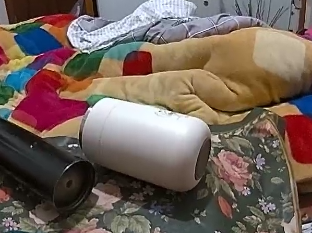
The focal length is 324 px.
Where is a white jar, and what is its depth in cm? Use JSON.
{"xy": [147, 143], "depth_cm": 32.9}
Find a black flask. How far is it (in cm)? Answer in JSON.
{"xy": [32, 160], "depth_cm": 34.4}
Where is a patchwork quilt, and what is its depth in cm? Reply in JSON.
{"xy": [35, 77], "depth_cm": 80.4}
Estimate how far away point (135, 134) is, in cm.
33.5
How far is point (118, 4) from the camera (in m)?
2.058
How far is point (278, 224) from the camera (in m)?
0.368
